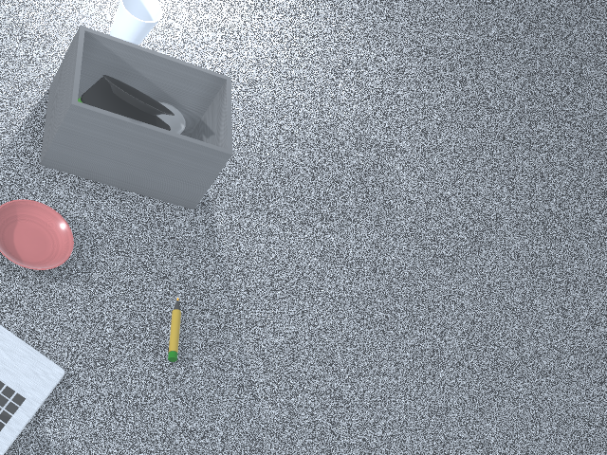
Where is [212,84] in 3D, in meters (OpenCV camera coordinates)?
(-0.172, -0.271, 2.168)

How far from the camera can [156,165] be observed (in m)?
2.054

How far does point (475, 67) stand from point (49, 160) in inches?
51.62

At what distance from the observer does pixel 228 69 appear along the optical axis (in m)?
2.451

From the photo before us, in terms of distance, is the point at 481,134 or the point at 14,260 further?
the point at 481,134

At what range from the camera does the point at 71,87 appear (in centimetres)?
196.3

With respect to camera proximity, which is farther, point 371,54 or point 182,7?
point 371,54

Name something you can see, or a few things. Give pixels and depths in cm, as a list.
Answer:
- plate (137,94): 212.1 cm
- marker (174,333): 194.3 cm

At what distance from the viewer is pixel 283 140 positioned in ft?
7.878

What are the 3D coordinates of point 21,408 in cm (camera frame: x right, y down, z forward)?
(-42.6, 27.3, 172.3)

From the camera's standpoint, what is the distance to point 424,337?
225.7cm

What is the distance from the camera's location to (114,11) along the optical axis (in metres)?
2.382

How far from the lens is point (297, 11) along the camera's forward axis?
8.867 ft

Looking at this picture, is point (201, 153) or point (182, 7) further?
point (182, 7)

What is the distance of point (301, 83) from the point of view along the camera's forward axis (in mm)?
2546

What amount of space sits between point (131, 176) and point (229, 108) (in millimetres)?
220

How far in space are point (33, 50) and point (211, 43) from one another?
427 mm

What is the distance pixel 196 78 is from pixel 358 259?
48.7 centimetres
